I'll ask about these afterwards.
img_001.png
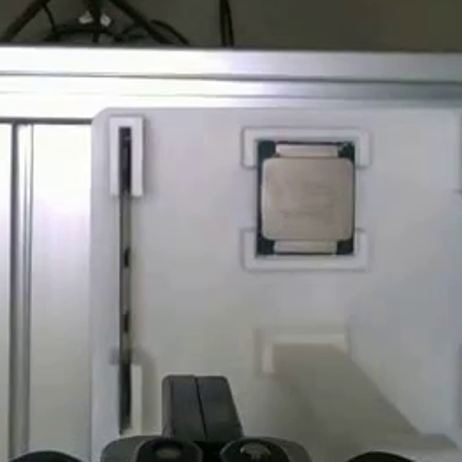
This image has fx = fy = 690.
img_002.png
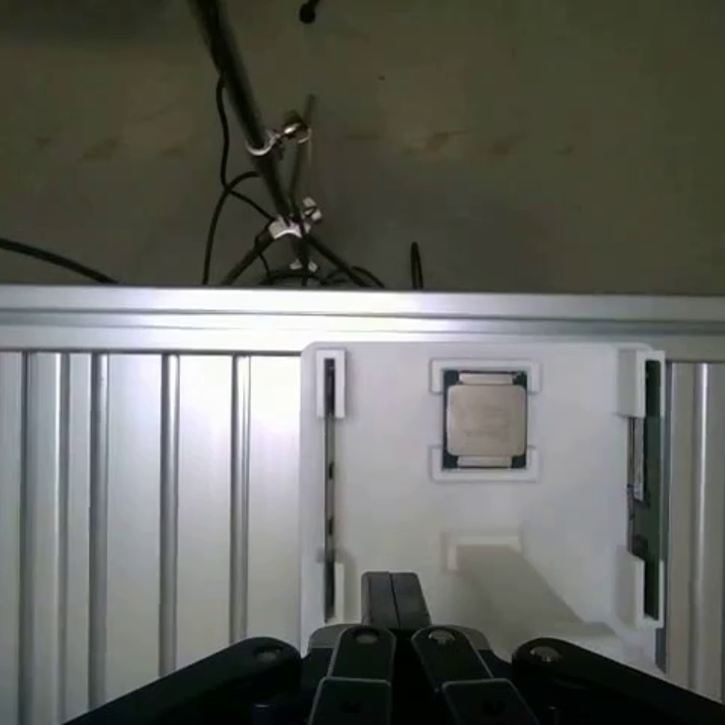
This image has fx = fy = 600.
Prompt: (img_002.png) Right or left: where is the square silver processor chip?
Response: Right

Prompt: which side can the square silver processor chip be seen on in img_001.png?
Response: Right

